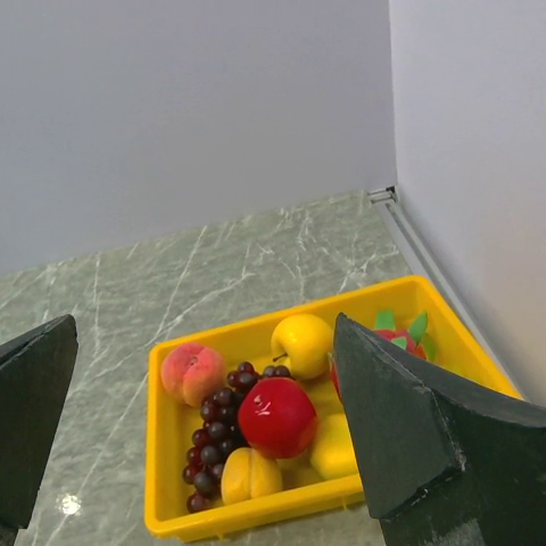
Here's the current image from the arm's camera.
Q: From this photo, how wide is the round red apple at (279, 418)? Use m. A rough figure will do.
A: 0.07 m.
